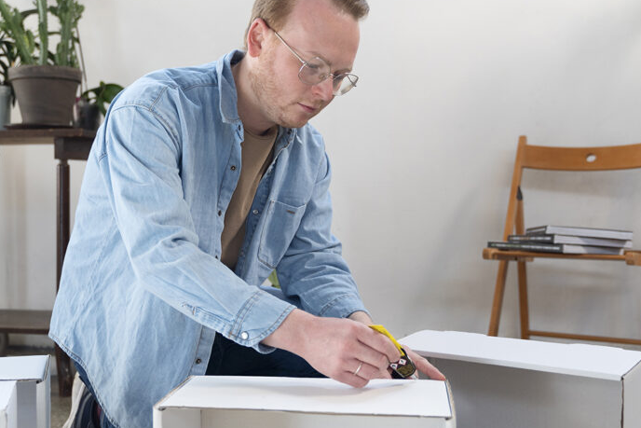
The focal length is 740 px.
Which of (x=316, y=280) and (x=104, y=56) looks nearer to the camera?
(x=316, y=280)

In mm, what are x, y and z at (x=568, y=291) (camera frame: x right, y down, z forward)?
(771, 240, 2305)

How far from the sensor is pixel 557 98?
230 centimetres

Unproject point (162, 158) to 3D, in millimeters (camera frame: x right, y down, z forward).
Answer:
(-220, -77, 1030)

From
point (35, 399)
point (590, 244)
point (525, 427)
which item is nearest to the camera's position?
point (35, 399)

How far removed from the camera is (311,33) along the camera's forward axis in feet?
3.51

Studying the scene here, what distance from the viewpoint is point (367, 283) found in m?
2.42

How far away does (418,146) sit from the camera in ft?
7.79

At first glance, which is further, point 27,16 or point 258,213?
point 27,16

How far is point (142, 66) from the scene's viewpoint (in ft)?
8.06

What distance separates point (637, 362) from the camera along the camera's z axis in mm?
994

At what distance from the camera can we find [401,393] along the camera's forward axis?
2.84 feet

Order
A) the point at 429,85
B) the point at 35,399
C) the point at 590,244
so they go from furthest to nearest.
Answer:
the point at 429,85 → the point at 590,244 → the point at 35,399

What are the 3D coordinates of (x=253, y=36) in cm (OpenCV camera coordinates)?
(-10, -27, 113)

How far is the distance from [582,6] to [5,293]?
211 cm

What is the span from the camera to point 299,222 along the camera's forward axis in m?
1.32

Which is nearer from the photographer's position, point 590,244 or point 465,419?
point 465,419

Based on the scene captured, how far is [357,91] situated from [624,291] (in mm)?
1035

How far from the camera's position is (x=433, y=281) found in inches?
93.9

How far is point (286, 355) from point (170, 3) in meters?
1.58

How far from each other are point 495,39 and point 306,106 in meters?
1.39

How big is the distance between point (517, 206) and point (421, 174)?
32 cm

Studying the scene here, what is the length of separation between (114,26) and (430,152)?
44.6 inches
